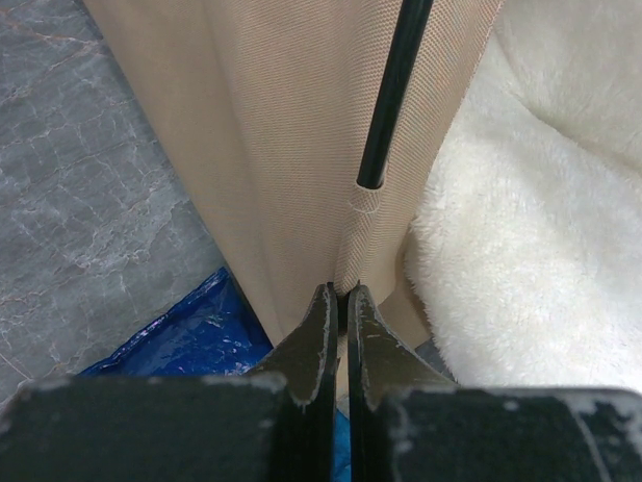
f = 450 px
Prompt: What's the depth to pixel <9, 31>, in cm? Number only.
Response: 35.9

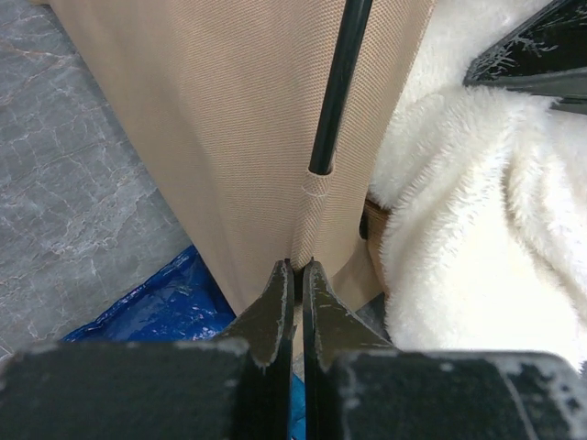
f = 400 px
Prompt: What's the depth to pixel <552, 49>, in cm? Number only.
Response: 14.7

